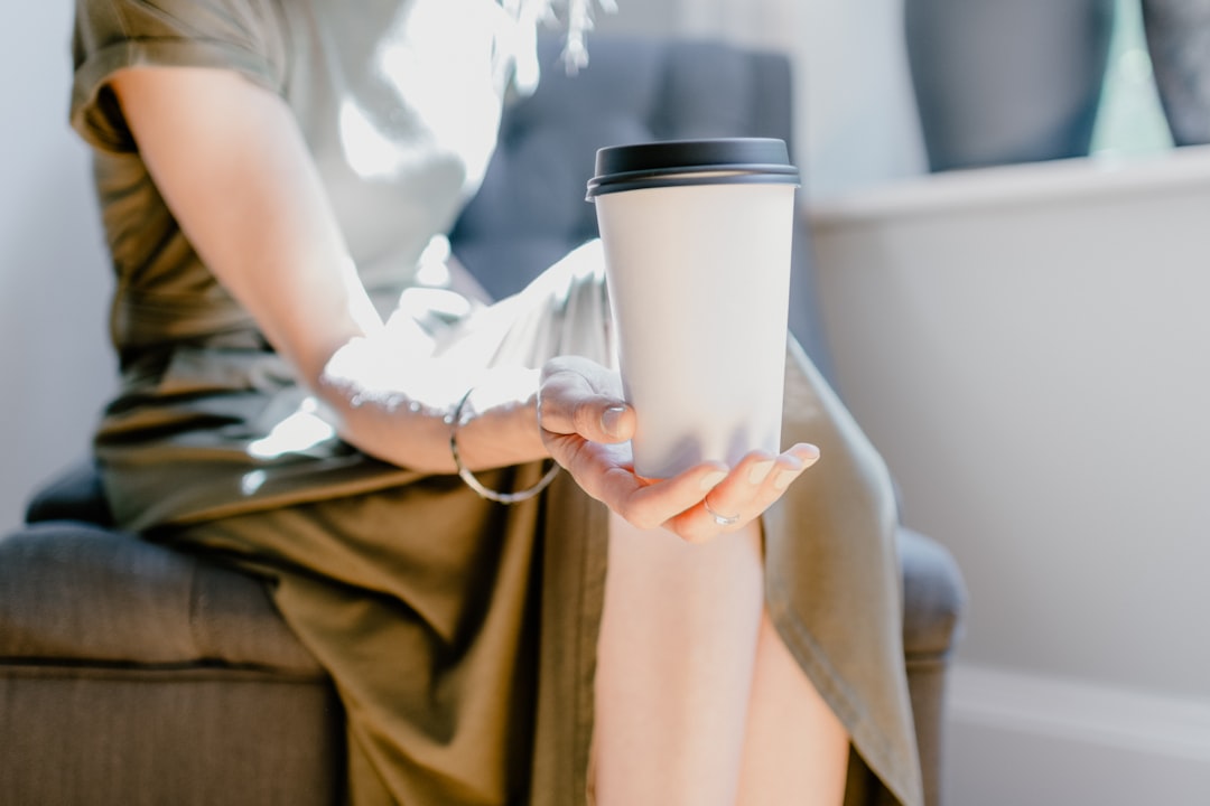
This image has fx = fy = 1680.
**Question:** How far from the camera would you say the surface at (126, 495) is?
**Answer:** 1132 millimetres

**Question:** How far from the camera would you say the gold bangle bracelet is?
**Answer:** 962 millimetres

**Question:** How far from the camera would you say the black plastic lid is?
**Answer:** 723 millimetres

